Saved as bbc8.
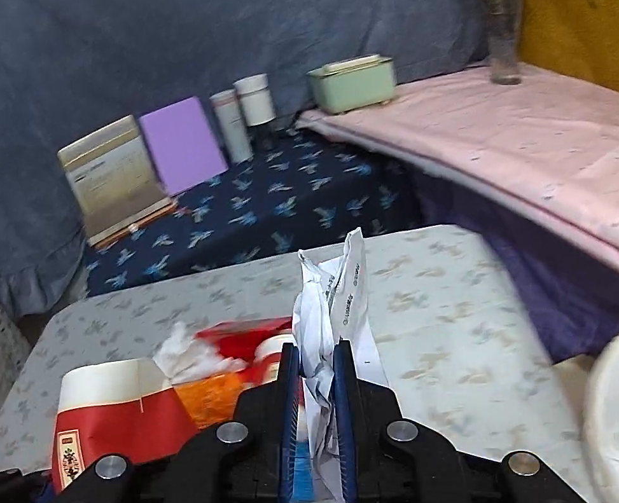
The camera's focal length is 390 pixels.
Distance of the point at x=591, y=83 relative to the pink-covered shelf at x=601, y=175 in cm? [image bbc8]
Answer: Looks like 65.2 centimetres.
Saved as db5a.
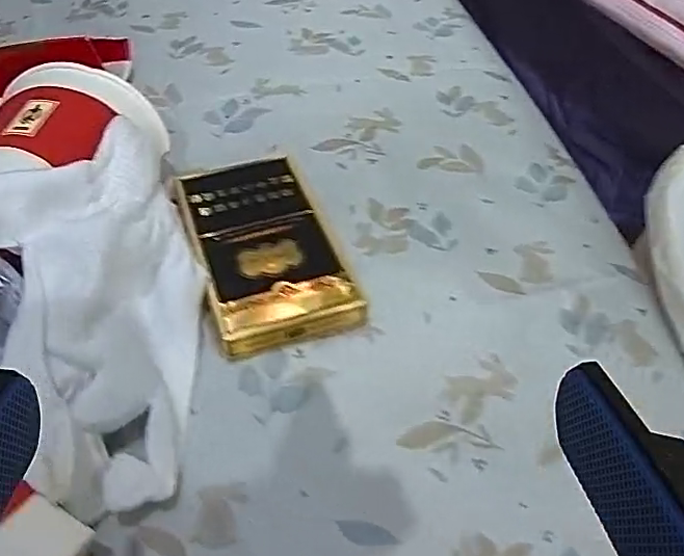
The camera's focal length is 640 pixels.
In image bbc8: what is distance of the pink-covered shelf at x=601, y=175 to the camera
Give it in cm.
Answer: About 46.0 centimetres from the camera.
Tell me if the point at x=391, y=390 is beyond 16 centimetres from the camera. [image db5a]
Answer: Yes
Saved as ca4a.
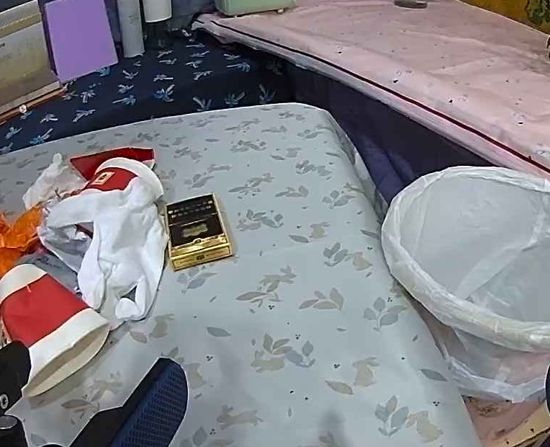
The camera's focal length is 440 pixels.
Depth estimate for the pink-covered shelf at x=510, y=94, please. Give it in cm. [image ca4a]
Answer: Around 58.5 centimetres.
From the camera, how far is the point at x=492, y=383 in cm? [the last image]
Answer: Roughly 31.0 centimetres.
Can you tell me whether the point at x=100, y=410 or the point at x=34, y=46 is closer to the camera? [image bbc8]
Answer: Going with the point at x=100, y=410.
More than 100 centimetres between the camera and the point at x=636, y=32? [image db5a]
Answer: No
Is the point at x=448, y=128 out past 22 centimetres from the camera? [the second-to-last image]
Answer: Yes
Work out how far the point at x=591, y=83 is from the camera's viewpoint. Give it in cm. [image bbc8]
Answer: Roughly 84.1 centimetres.
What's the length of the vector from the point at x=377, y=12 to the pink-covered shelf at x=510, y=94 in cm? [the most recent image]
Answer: About 59.1 centimetres, straight-line.
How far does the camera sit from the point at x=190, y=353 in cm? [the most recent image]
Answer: I'd say 31.6 centimetres.
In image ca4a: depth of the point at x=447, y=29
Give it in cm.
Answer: Somewhere near 90.8 centimetres.
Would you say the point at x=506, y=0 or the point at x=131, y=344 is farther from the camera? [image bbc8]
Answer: The point at x=506, y=0.
